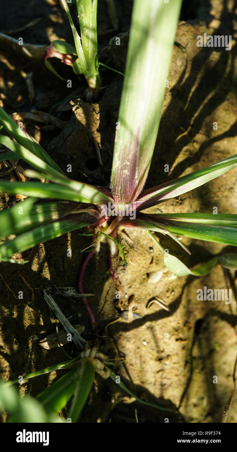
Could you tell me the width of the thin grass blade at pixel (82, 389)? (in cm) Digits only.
0.7
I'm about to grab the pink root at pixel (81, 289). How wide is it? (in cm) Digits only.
0.2
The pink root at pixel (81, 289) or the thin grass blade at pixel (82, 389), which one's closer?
thin grass blade
